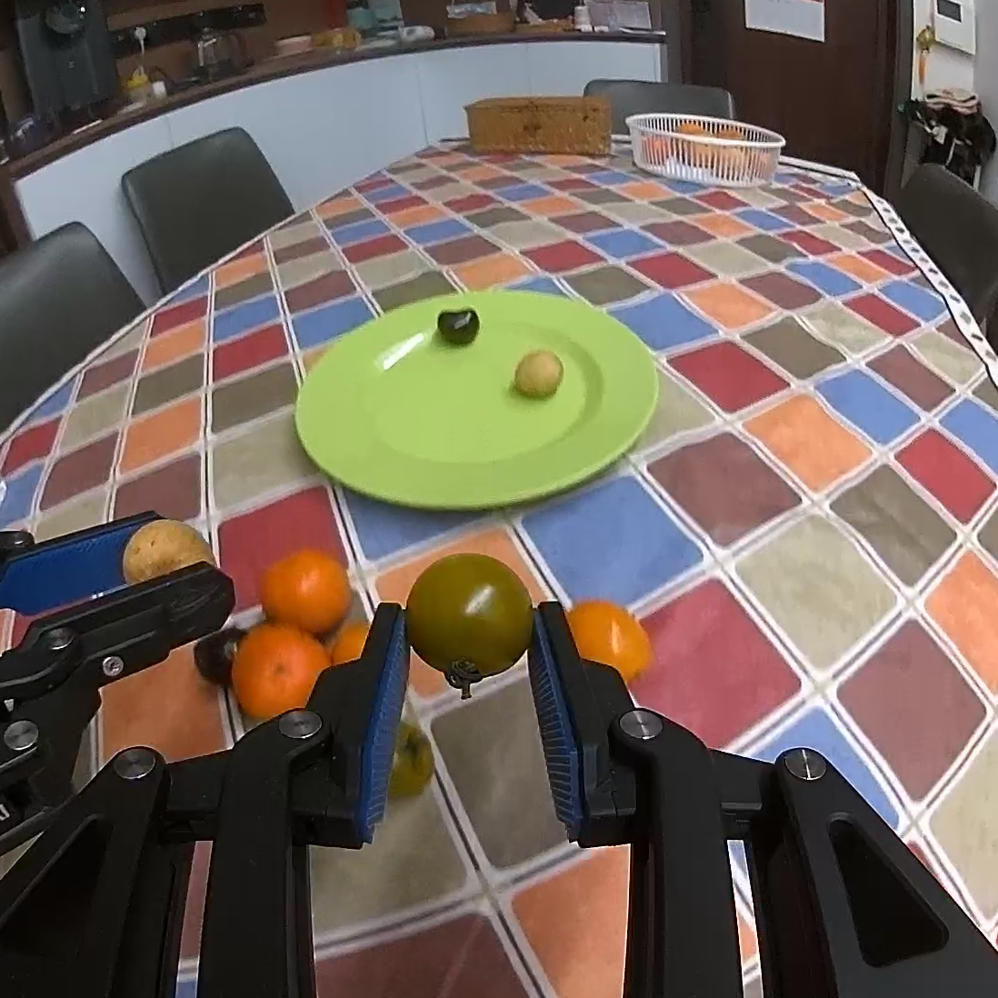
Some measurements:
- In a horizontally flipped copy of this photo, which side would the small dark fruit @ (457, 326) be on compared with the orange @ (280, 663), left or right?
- left
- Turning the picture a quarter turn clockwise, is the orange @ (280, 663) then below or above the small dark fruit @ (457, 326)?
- above
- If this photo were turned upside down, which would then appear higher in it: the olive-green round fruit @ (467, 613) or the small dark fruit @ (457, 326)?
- the olive-green round fruit
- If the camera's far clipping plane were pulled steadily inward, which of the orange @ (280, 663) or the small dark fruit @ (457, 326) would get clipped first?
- the small dark fruit
